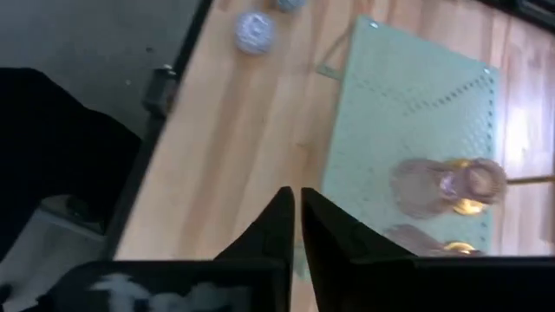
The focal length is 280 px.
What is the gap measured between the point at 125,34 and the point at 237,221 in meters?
1.238

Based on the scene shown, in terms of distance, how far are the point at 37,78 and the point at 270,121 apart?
0.529 m

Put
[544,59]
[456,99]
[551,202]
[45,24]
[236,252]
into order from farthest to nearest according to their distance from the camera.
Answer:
1. [45,24]
2. [544,59]
3. [551,202]
4. [456,99]
5. [236,252]

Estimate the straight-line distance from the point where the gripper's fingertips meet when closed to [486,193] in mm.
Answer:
202

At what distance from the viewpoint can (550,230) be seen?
1.674 ft

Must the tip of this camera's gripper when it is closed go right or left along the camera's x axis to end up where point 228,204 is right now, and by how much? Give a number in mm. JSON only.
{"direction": "left", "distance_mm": 77}

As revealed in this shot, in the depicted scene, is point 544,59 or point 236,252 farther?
point 544,59

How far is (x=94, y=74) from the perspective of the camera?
1210 millimetres

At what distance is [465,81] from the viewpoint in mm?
359

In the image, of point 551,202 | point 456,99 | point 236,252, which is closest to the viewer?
point 236,252

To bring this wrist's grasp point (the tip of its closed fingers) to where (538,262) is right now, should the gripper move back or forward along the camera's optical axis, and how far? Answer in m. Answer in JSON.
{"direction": "back", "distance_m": 0.074}

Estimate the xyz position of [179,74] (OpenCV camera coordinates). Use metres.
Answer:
(-0.144, -0.123, 0.424)

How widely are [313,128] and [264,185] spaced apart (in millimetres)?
122

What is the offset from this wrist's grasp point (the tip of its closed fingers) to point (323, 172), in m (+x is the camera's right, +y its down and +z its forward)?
(0.042, -0.001, 0.193)

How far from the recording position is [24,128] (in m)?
0.518

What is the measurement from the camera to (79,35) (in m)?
1.222

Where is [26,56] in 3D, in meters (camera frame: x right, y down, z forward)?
(-1.041, -0.416, 1.169)

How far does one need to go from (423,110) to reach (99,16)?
145.1 cm

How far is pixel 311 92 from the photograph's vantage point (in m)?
0.464

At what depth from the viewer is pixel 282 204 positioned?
88 millimetres

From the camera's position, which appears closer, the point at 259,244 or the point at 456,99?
the point at 259,244

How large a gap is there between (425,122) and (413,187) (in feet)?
0.265

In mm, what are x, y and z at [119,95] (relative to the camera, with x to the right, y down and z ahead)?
(-676, -262, 1216)

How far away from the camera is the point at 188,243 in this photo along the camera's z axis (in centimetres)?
38.7

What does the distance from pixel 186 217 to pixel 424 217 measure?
0.989 ft

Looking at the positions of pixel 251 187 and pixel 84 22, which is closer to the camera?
pixel 251 187

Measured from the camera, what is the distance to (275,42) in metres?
0.466
